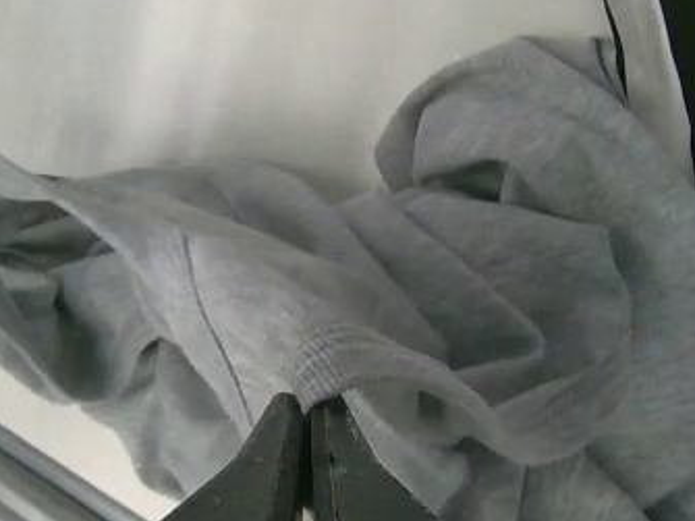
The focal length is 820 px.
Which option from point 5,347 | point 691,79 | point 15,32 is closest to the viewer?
point 691,79

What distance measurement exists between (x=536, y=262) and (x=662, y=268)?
0.036 meters

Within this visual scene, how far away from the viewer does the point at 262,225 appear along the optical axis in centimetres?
28.3

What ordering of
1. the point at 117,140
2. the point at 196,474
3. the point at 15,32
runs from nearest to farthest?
the point at 196,474 → the point at 117,140 → the point at 15,32

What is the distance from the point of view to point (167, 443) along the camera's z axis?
0.328 meters

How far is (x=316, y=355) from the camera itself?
5.83 inches

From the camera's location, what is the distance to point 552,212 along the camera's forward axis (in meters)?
0.250

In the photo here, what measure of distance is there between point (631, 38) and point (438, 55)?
0.069 meters

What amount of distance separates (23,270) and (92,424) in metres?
0.113

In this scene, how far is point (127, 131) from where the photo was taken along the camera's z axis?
14.85 inches

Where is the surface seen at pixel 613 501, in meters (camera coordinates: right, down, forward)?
(0.078, 0.071, 0.237)

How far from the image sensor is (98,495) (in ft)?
1.285

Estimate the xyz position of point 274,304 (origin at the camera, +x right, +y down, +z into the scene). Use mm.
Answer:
(-16, 10, 180)

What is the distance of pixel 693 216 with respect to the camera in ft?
0.763

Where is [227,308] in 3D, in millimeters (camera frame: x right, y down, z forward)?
(-28, 11, 187)

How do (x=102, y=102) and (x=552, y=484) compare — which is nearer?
(x=552, y=484)

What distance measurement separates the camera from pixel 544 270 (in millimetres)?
240

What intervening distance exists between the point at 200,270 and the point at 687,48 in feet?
0.550

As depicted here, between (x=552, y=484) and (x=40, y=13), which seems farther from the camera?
(x=40, y=13)

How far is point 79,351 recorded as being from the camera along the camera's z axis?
31.8 centimetres

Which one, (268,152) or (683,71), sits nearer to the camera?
(683,71)

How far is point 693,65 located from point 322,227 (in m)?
0.126

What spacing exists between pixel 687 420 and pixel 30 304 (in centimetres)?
23.2
